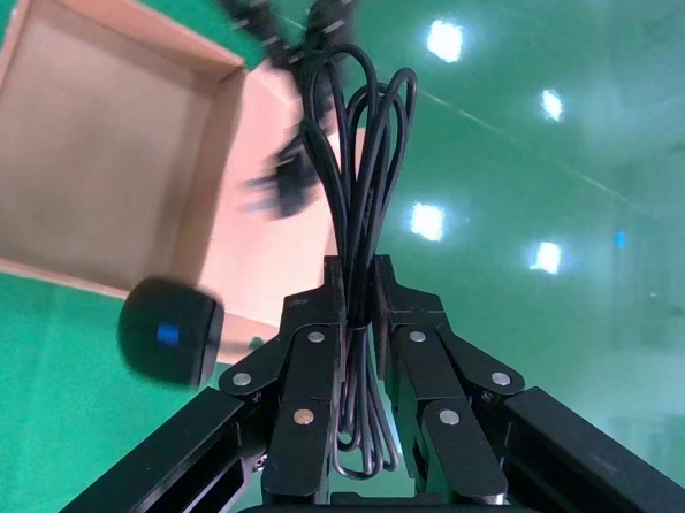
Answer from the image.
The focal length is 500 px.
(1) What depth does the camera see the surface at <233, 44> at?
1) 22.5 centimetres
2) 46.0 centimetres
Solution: 2)
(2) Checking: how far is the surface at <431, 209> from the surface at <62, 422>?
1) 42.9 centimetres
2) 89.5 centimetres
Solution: 1)
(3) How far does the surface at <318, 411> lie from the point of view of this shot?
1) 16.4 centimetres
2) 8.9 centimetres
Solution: 2)
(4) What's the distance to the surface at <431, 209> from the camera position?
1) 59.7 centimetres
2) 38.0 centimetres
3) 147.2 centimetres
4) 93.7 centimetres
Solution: 1)
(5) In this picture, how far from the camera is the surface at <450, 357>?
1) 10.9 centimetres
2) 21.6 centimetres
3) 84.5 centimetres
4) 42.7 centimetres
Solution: 1)
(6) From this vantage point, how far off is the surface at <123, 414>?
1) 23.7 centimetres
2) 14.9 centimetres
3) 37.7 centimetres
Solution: 3)
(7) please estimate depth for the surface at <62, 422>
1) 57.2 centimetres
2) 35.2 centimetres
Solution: 2)
